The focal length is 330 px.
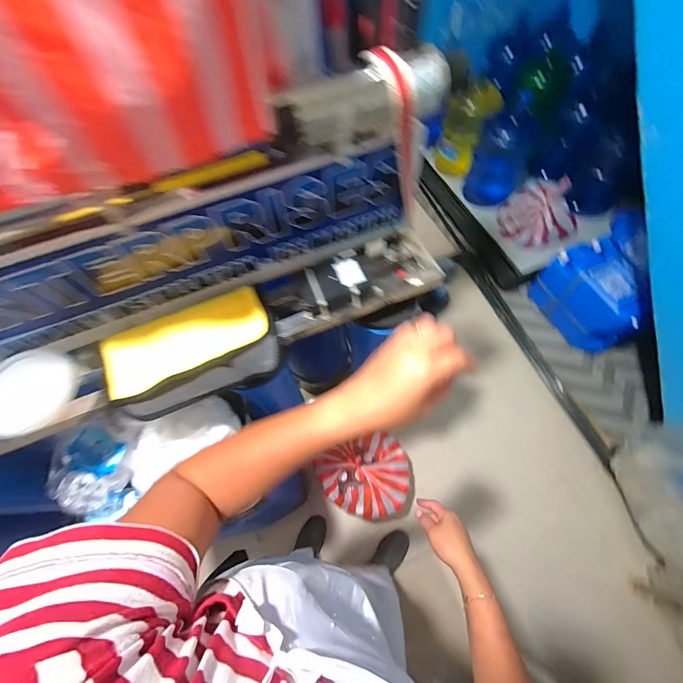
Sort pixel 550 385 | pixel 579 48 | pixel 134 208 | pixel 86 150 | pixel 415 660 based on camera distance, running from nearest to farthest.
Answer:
pixel 86 150 → pixel 134 208 → pixel 415 660 → pixel 550 385 → pixel 579 48

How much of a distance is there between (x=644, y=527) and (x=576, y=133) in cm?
169.0

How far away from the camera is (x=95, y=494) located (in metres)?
0.53

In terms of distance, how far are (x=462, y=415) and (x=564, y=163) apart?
1.38m

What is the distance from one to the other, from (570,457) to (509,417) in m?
0.25

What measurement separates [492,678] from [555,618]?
115.6 cm

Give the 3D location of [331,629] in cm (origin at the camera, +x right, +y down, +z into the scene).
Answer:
(-0.9, 25.0, 28.2)

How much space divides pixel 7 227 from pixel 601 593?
5.793 feet

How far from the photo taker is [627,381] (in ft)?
4.57

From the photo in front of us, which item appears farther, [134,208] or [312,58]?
[312,58]

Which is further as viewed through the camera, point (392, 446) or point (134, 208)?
point (392, 446)

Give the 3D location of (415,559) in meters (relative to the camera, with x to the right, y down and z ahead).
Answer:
(0.269, 0.797, 1.186)

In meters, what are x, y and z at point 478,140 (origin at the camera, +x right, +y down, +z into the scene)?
(0.661, -0.968, 1.568)

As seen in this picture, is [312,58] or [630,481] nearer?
[312,58]

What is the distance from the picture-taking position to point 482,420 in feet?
4.82

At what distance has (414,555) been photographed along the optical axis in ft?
3.91

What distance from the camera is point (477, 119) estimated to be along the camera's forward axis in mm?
1508

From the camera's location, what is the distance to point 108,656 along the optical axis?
16.3 centimetres

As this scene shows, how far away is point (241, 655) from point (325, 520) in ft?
3.73

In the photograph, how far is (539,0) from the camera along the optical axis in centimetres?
155.1

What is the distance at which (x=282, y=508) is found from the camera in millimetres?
1229

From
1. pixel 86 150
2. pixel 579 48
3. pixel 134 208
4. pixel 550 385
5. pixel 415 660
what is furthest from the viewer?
pixel 579 48

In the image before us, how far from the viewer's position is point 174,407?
45.0cm
